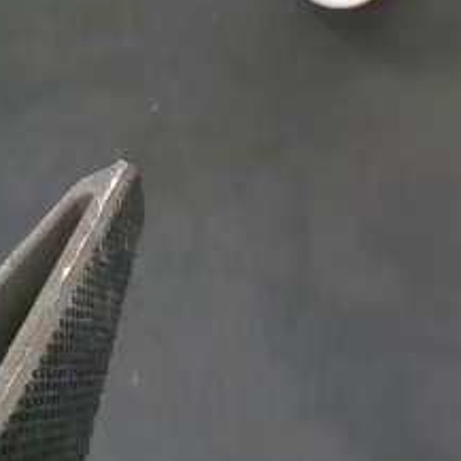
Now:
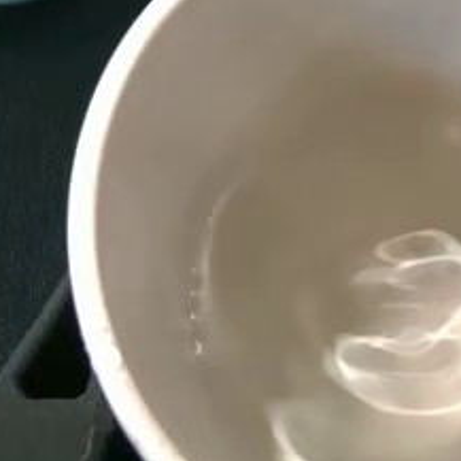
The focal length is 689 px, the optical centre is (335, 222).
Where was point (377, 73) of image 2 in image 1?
out of view
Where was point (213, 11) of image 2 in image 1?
out of view
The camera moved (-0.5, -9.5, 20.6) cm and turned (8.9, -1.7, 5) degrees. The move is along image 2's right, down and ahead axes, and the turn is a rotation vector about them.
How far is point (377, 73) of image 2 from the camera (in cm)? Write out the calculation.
Match in image 1: out of view, so can't triangulate
Depth ≈ 11.1 cm
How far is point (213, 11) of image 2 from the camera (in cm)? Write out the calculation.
Match in image 1: out of view, so can't triangulate
Depth ≈ 8.7 cm
